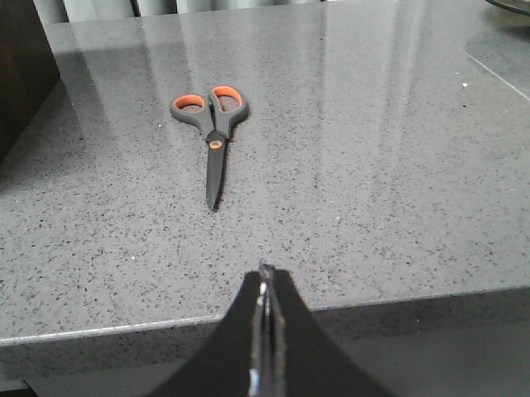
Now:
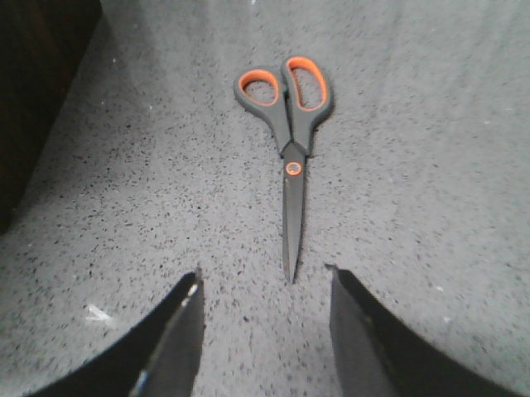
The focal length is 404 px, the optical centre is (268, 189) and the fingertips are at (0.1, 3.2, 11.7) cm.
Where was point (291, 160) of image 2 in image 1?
[214, 139]
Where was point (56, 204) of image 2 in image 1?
[14, 188]
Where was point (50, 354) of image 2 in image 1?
out of view
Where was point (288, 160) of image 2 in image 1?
[211, 140]
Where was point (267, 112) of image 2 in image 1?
[195, 116]
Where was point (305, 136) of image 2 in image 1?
[225, 126]
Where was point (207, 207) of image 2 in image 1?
[144, 177]
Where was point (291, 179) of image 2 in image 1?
[214, 152]
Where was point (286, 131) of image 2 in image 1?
[210, 125]
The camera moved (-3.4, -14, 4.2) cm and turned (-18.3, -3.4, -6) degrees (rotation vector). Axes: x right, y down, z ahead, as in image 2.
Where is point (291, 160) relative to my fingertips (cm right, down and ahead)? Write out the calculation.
In image 1: (214, 139)
Lens distortion: small
Without the rotation = (214, 139) rotated by (18.3, 3.4, 6) degrees = (247, -6)
Disparity in y = -6 - 160 = -166 px
Pixels from centre = -6 - 189 = -195 px
Depth = (focal length · move down - pixels from centre · move ahead) / disparity = (404 · (-14) - (-195) · 4.2) / (-166) = (-5656 - (-819)) / (-166) = -4837 / (-166) = 29.1 cm
Right of the camera = (x - centre x) · depth / focal length = (291 - 268) · 29.1 / 404 = 1.7 cm
Down from the camera = (y - centre y) · depth / focal length = (160 - 189) · 29.1 / 404 = -2.1 cm
From the fingertips = (right, down, depth) - fingertips = (1.7, -2.1, 29.1) - (0.1, 3.2, 11.7) = (1.6, -5.3, 17.4) cm
Is that point where the fingertips would close? no
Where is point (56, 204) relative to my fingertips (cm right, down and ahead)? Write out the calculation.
In image 1: (14, 188)
Lens distortion: small
Without the rotation = (14, 188) rotated by (18.3, 3.4, 6) degrees = (40, 30)
Disparity in y = 30 - 204 = -174 px
Pixels from centre = 30 - 189 = -159 px
Depth = (focal length · move down - pixels from centre · move ahead) / disparity = (404 · (-14) - (-159) · 4.2) / (-174) = (-5656 - (-667.8)) / (-174) = -4988.2 / (-174) = 28.7 cm
Right of the camera ≈ -14.8 cm
Down from the camera ≈ 1.0 cm
From the fingertips = (right, down, depth) - fingertips = (-14.8, 1.0, 28.7) - (0.1, 3.2, 11.7) = (-14.9, -2.2, 17.0) cm
Is that point where the fingertips would close? no
